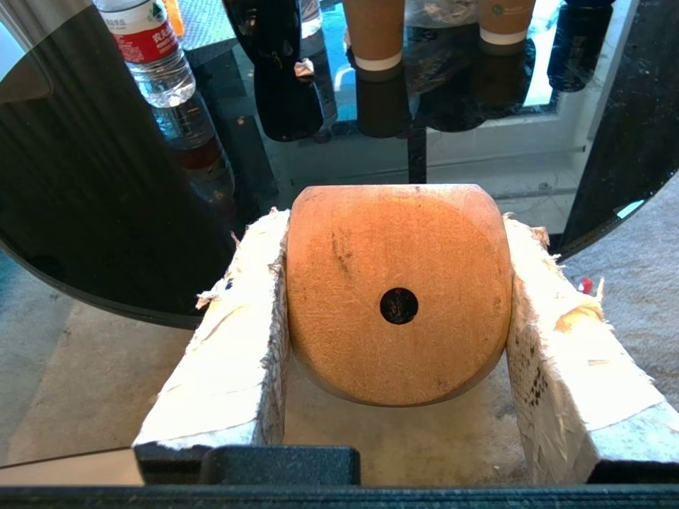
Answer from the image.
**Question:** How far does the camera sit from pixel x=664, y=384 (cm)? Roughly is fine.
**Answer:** 69 cm

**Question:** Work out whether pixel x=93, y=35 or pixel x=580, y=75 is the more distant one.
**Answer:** pixel x=93, y=35

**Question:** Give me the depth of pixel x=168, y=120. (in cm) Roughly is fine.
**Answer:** 56 cm

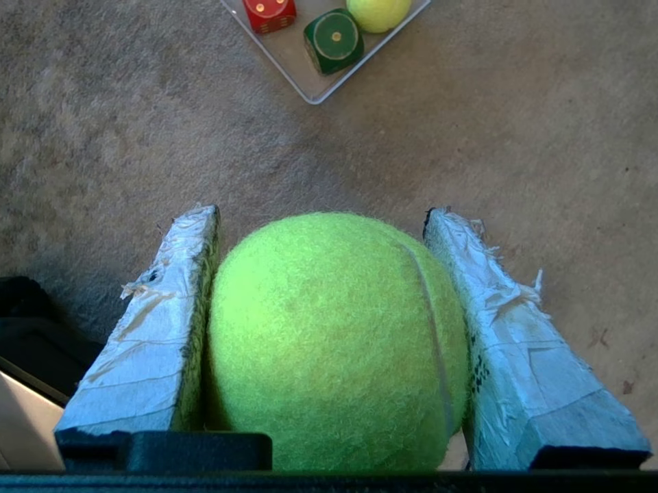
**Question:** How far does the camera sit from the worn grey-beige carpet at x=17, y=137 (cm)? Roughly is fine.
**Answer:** 48 cm

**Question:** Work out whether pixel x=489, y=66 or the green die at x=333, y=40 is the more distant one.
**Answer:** pixel x=489, y=66

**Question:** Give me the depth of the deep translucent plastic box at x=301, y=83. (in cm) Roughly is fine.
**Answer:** 50 cm

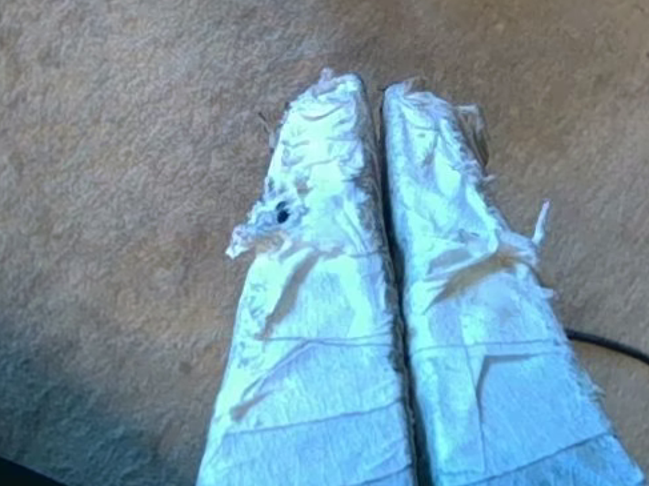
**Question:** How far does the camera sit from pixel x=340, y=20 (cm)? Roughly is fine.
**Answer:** 52 cm

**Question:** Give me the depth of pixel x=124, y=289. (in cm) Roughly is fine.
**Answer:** 55 cm

